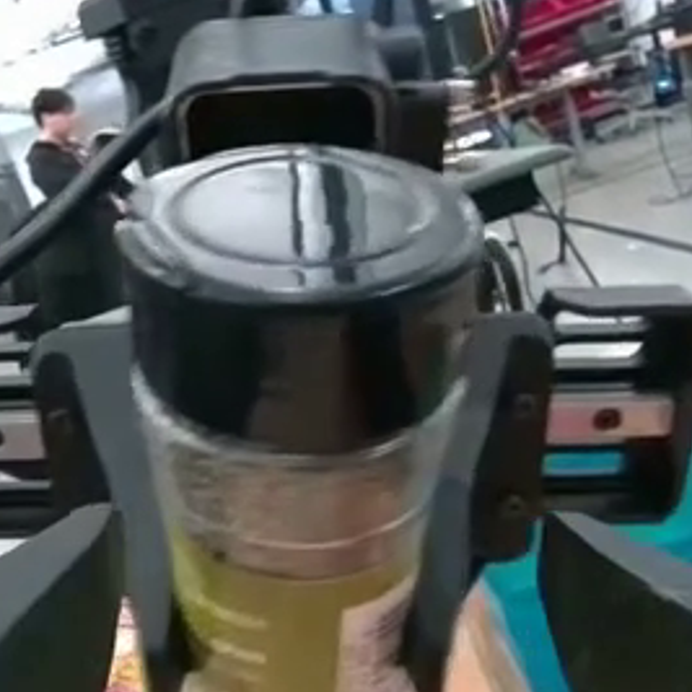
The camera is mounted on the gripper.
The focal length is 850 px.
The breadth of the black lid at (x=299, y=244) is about 39 mm.
